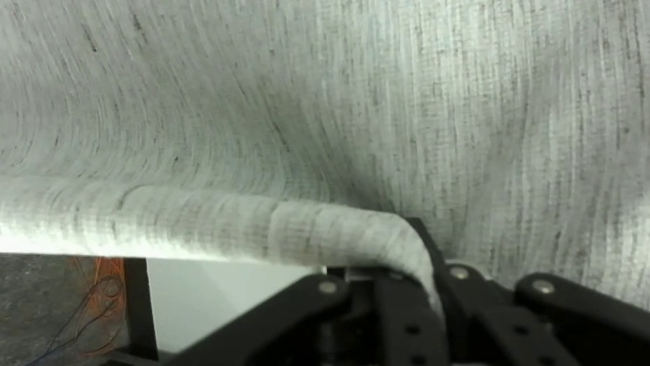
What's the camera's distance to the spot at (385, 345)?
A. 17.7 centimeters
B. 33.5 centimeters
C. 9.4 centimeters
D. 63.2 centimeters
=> C
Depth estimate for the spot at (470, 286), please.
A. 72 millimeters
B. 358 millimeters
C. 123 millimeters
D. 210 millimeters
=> C
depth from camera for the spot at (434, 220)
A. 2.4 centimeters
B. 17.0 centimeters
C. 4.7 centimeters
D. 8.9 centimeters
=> B
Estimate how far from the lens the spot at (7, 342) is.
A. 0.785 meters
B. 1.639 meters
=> B
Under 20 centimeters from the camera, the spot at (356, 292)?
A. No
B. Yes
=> B
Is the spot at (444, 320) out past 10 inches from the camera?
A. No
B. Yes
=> A
